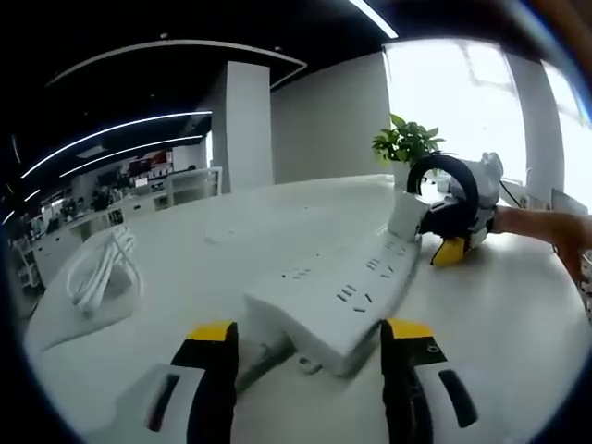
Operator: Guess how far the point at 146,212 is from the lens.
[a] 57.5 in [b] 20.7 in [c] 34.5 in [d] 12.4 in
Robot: [a] 57.5 in
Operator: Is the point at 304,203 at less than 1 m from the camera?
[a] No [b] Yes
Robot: [b] Yes
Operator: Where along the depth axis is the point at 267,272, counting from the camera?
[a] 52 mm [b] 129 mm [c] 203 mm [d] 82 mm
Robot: [c] 203 mm
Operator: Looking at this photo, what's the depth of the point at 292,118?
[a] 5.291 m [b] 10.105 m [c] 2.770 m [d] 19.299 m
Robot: [c] 2.770 m
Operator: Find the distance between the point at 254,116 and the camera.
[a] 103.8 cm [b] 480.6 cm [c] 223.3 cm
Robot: [c] 223.3 cm
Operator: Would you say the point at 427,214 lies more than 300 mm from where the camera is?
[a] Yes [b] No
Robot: [b] No
